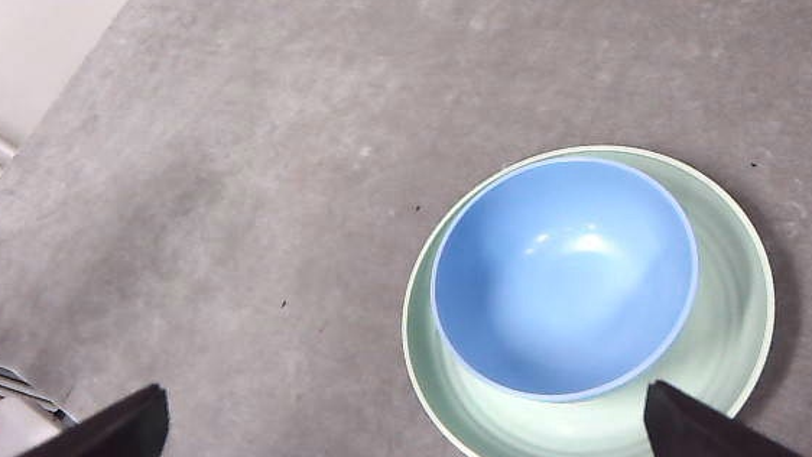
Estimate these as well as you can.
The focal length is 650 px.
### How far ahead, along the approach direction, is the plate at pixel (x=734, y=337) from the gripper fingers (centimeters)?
Roughly 18.9 cm

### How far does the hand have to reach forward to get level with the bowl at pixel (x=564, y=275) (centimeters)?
Roughly 25.1 cm

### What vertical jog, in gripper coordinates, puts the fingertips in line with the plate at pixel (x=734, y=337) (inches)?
3.6 in down

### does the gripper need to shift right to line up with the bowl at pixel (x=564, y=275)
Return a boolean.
True

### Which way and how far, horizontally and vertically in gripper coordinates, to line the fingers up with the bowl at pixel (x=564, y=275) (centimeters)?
9.4 cm to the right, 8.4 cm down

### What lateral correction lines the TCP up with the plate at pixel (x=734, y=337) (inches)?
6.5 in to the right

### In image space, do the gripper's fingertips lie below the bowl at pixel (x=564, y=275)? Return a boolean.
True

